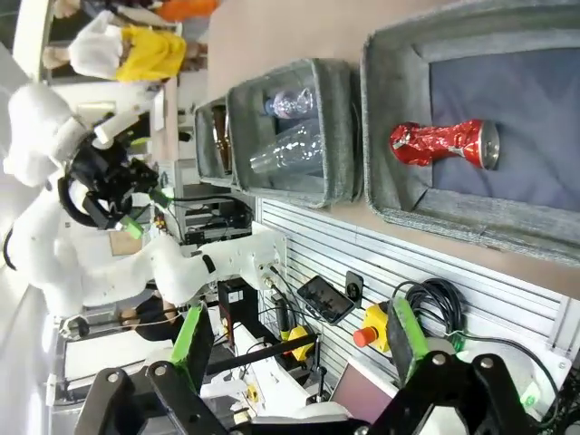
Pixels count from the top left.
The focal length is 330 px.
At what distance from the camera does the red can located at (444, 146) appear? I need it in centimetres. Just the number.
31.2
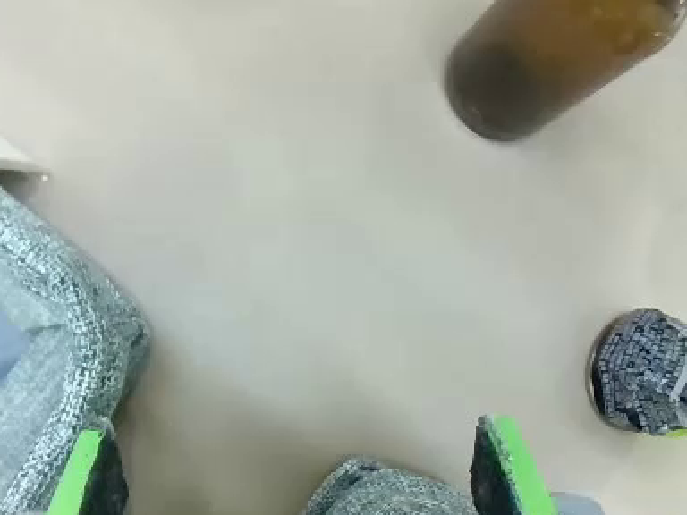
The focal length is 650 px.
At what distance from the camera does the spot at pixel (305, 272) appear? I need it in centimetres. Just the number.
26.1
